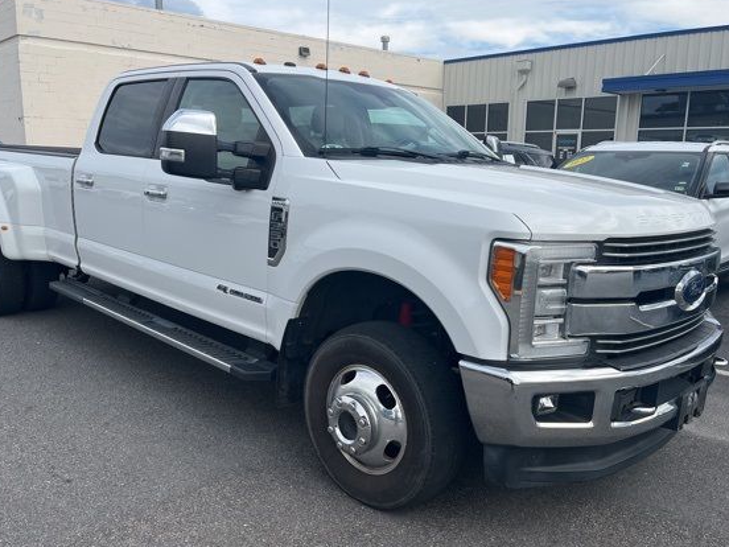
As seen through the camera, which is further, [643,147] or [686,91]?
[686,91]

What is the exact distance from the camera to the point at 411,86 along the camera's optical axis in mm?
28755

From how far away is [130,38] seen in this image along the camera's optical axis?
65.8ft

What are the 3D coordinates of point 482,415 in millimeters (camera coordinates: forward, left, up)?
(2781, -465, -559)

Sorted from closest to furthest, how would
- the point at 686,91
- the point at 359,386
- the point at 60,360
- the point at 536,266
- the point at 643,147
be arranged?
the point at 536,266
the point at 359,386
the point at 60,360
the point at 643,147
the point at 686,91

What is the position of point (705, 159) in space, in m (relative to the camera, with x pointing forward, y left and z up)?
(7.51, -3.62, 1.21)

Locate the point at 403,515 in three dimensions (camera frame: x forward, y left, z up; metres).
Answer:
(3.23, -0.18, -1.11)

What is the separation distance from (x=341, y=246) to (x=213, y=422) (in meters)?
1.67

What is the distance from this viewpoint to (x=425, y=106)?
189 inches

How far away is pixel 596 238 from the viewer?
9.12 feet

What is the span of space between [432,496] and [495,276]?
3.52ft

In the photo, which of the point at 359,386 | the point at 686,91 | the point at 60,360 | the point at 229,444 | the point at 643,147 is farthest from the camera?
the point at 686,91

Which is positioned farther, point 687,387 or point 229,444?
point 229,444

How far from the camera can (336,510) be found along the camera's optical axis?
329 centimetres

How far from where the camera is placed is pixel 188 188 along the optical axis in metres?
4.11

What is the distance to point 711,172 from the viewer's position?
296 inches

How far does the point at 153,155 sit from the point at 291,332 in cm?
182

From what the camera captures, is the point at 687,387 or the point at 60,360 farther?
the point at 60,360

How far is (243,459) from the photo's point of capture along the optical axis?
378cm

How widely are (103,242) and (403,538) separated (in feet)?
10.4

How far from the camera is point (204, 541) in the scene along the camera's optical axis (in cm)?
299

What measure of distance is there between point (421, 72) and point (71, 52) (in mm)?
14521

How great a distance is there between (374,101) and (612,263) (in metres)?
2.08
